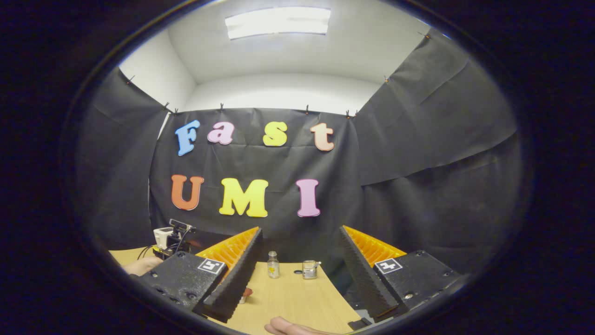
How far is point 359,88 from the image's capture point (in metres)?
2.04

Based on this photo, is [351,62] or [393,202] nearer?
[393,202]

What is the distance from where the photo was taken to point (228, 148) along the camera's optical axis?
3.611ft

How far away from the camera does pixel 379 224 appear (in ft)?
2.72

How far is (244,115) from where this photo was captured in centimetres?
121.6

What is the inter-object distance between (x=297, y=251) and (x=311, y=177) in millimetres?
633

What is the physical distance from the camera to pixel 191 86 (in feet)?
5.19

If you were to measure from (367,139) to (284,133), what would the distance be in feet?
2.25

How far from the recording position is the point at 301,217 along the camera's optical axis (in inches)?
40.49

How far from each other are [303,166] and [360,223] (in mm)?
669

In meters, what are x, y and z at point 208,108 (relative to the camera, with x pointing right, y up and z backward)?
(-0.876, 0.686, -1.150)

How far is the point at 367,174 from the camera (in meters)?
1.04

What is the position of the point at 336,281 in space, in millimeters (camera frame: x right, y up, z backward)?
(307, -1026, -875)

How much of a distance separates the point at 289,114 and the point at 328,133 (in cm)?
40.6

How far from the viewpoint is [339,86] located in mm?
1984

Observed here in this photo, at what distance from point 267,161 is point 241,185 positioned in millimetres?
282

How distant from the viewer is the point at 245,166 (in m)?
1.09

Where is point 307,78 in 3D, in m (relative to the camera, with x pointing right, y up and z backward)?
(0.137, 1.639, -1.944)

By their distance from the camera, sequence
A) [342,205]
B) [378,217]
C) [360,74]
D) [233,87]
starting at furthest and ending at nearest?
[360,74]
[233,87]
[342,205]
[378,217]

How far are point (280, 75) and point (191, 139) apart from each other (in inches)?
70.64

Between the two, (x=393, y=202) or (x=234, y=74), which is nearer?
(x=393, y=202)

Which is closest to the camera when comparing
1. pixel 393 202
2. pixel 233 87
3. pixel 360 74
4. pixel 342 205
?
pixel 393 202
